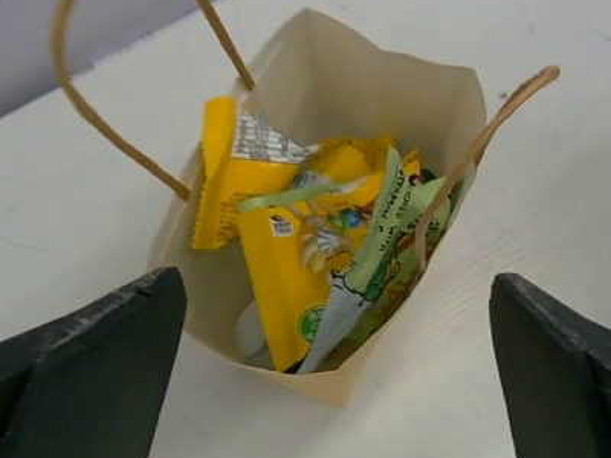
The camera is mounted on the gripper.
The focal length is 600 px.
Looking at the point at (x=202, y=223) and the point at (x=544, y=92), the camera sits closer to the point at (x=202, y=223).
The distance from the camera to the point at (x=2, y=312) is 45.6 cm.
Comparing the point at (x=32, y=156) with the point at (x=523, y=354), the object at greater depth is the point at (x=32, y=156).
